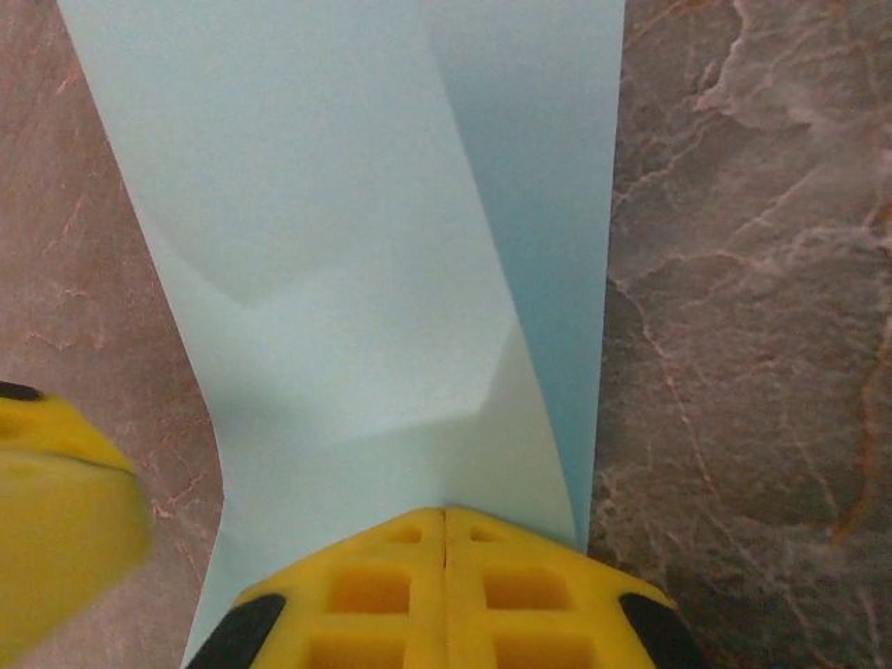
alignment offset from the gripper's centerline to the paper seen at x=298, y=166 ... left: 26 millimetres; up: 57 millimetres
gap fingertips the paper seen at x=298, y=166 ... 67 millimetres
